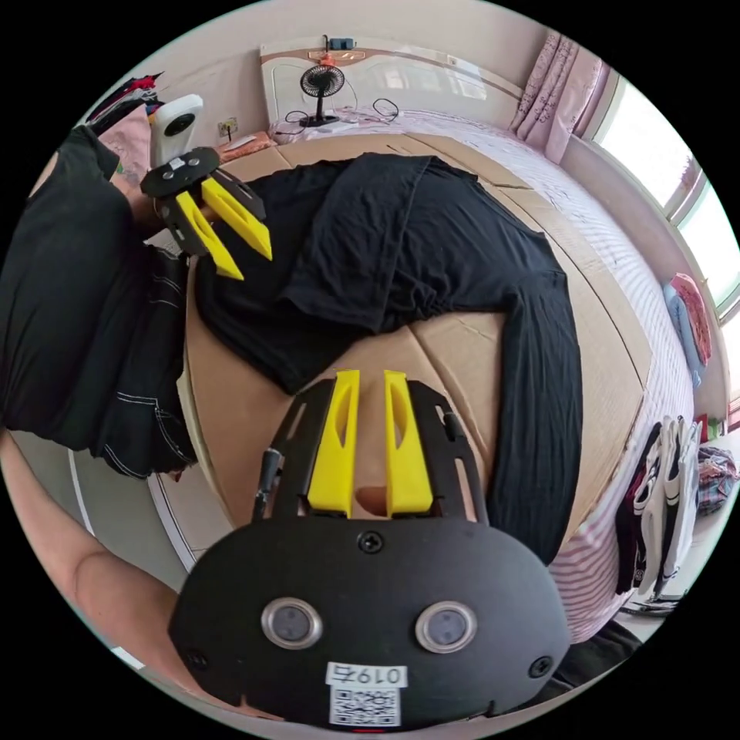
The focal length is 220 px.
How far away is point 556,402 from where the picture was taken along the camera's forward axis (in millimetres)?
279

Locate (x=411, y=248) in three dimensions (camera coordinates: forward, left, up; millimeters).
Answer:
(347, -71, 224)

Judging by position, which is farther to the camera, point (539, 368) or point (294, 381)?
point (539, 368)

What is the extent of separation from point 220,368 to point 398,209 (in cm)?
46.2

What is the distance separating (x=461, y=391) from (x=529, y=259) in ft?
1.312

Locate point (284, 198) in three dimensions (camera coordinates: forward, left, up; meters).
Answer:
(0.390, 0.209, 0.417)

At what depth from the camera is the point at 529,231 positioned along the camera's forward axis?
427mm

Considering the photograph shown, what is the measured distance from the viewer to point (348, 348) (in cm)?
28.4

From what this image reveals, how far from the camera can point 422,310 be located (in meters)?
0.289

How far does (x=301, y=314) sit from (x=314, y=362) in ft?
0.257

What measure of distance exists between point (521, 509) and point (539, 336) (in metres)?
0.289

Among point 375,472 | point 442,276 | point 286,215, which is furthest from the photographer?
point 286,215

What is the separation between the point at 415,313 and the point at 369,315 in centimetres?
6.2

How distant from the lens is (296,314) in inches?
11.61

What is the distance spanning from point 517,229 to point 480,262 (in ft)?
0.849

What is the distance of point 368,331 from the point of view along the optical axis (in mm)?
287

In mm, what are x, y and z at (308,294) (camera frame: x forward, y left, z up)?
(307, 95, 119)

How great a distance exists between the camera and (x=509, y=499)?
23.1 centimetres

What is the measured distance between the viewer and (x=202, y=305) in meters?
0.299

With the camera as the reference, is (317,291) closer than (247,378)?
No

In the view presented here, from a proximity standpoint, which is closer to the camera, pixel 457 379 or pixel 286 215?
pixel 457 379

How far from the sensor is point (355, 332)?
287 mm

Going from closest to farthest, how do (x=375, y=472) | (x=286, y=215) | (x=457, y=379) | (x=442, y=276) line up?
(x=375, y=472) → (x=457, y=379) → (x=442, y=276) → (x=286, y=215)
